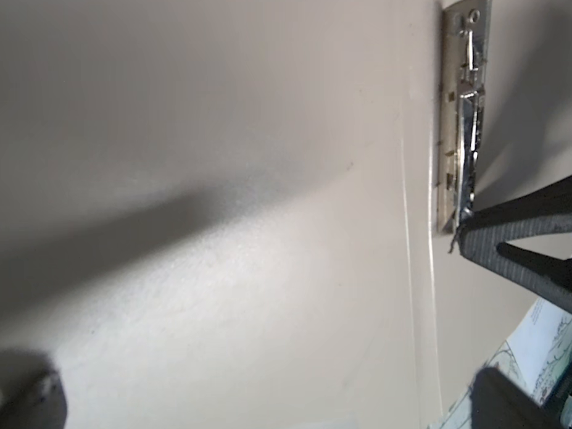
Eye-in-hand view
pixel <21, 176>/pixel <308, 402> farther from lens: pixel <308, 402>
pixel <229, 112> depth: 107 mm
pixel <137, 138> distance from lens: 94 mm
pixel <134, 163> camera range: 95 mm
